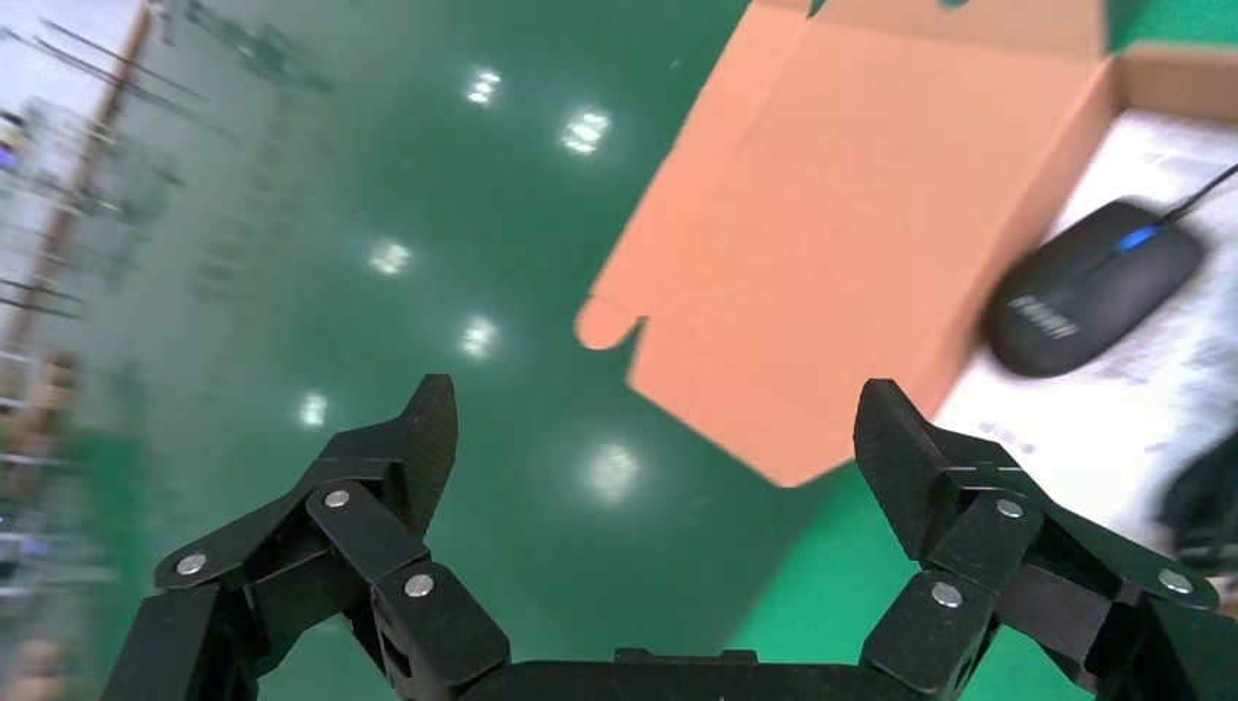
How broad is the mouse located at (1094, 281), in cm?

6 cm

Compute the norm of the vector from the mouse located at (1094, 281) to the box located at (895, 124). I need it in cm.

16 cm

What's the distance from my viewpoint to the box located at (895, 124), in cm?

41 cm

